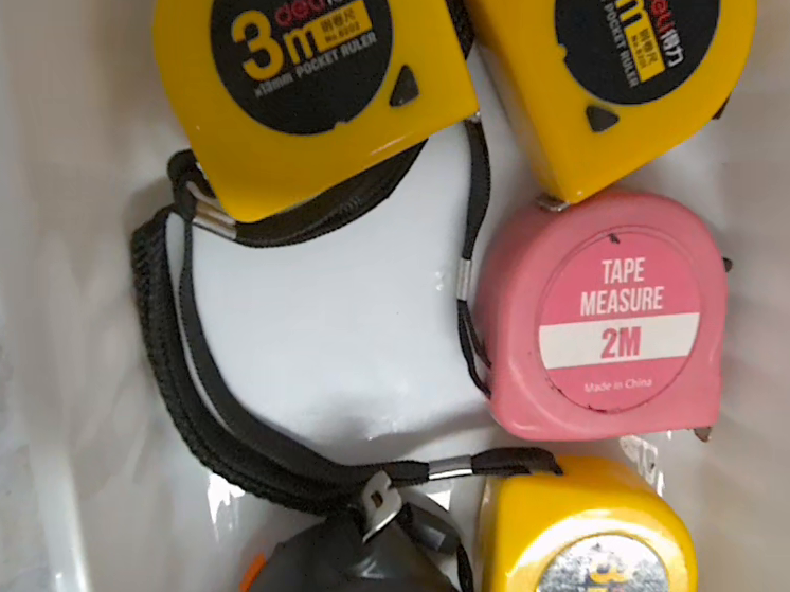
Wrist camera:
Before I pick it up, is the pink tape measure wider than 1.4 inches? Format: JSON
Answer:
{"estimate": true}
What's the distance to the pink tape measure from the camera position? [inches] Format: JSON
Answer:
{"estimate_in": 6.5}
